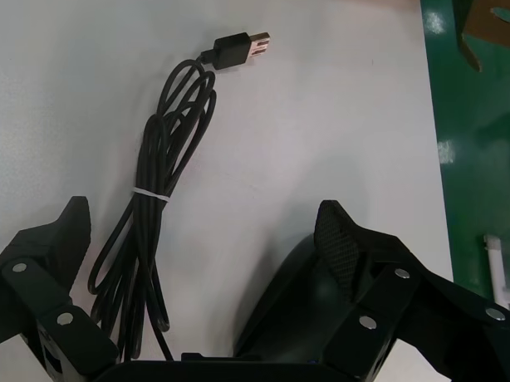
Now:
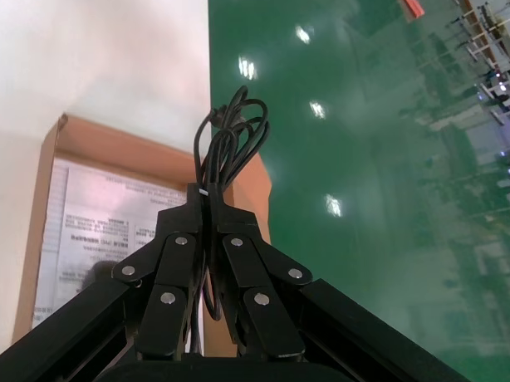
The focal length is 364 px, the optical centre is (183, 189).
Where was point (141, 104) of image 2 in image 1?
out of view
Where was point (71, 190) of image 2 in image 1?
out of view
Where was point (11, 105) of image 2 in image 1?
out of view
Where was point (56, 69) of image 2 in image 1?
out of view
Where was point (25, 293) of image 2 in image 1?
out of view
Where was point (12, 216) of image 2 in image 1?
out of view
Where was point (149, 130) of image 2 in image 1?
out of view
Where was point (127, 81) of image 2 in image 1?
out of view
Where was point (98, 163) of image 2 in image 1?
out of view
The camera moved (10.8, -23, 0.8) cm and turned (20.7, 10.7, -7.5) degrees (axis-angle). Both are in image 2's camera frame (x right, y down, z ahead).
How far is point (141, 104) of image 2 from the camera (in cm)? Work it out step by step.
In image 1: out of view, so can't triangulate
Estimated depth ≈ 39.3 cm
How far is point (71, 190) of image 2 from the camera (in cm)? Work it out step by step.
In image 1: out of view, so can't triangulate
Estimated depth ≈ 31.8 cm
